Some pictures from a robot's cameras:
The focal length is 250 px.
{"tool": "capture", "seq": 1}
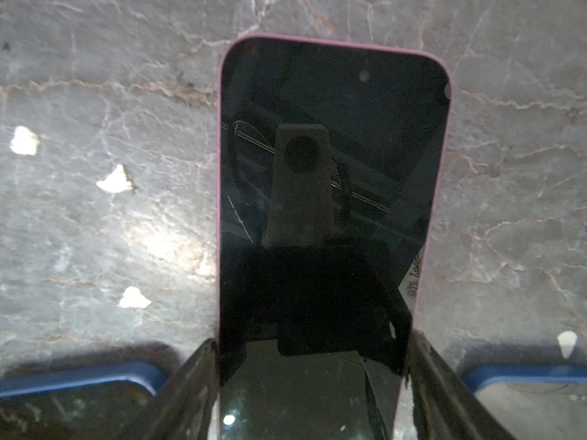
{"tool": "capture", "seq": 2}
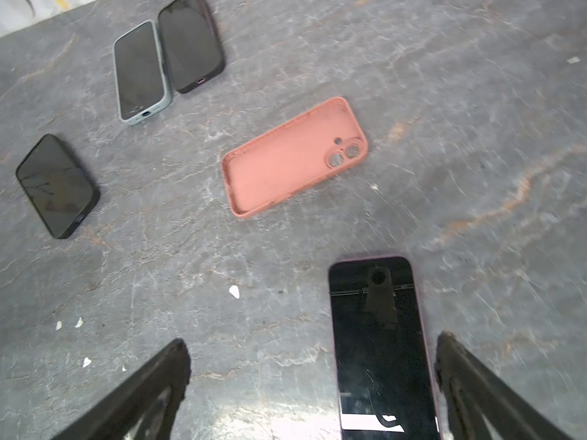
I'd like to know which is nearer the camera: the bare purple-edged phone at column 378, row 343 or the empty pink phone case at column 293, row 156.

the bare purple-edged phone

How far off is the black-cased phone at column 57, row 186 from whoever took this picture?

34.9 cm

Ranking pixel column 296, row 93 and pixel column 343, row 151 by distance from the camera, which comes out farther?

pixel column 296, row 93

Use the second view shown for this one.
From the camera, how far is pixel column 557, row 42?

20.6 cm

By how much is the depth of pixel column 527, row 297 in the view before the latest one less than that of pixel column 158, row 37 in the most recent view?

26.2 cm

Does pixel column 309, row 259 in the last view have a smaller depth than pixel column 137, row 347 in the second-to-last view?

no

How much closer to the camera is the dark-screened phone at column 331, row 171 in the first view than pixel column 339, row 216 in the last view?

14.8 cm

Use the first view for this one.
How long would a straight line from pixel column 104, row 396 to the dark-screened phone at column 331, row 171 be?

10.9 cm

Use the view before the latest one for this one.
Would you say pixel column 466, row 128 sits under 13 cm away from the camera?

yes

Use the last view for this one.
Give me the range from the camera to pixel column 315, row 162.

25.0 cm

